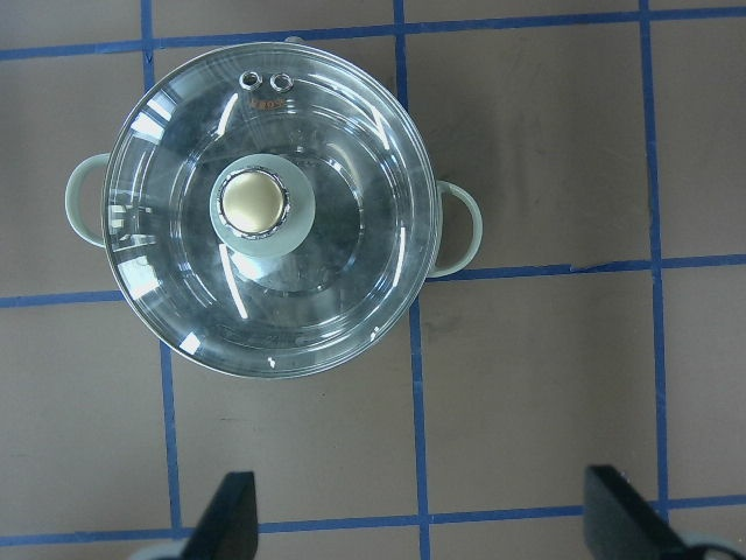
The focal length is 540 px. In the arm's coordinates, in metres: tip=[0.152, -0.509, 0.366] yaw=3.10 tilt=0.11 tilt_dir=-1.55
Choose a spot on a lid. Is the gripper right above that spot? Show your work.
Lid: at (273, 204)
Going straight down, the gripper lands at: (392, 346)
Gap right in the image ≈ -0.075 m
Gap up in the image ≈ 0.108 m
Image right, in the arm's axes = (cos(yaw), sin(yaw)) = (cos(3.10), sin(3.10)) = (-0.999, 0.042)
Image up, in the arm's axes = (-sin(yaw), cos(yaw)) = (-0.042, -0.999)
Move = gap right × image right + gap up × image up = -0.075 × (-0.999, 0.042) + 0.108 × (-0.042, -0.999) = (0.070, -0.111) m
New position = tip + move = (0.152, -0.509) + (0.070, -0.111) = (0.222, -0.620) m
Length of the move = √(0.070² + (-0.111)²) = 0.131 m
Lined up (within 0.02 m)? 0.131 ≥ 0.02, so no
